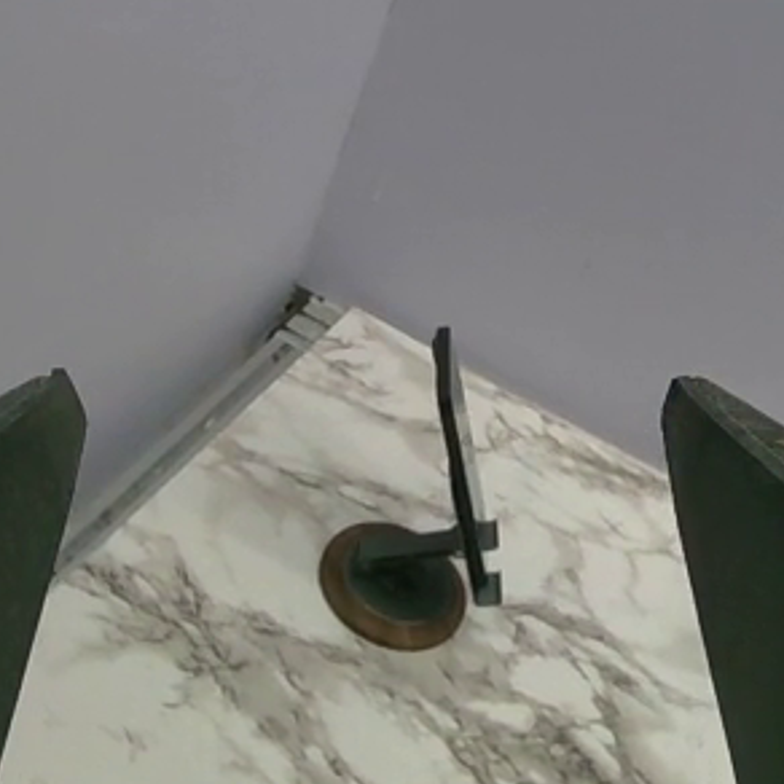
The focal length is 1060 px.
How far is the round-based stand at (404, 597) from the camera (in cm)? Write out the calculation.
Physical size ~ 9.0 cm
Opposite edges: (328, 548), (455, 630)
Apparent size = sqrt((455 - 328)**2 + (630 - 548)**2) = 151 px
Depth = focal length * physical size / apparent size = 1060 * 9.0 / 151 = 63.2 cm
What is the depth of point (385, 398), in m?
0.80
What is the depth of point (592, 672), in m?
0.64
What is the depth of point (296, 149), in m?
0.74
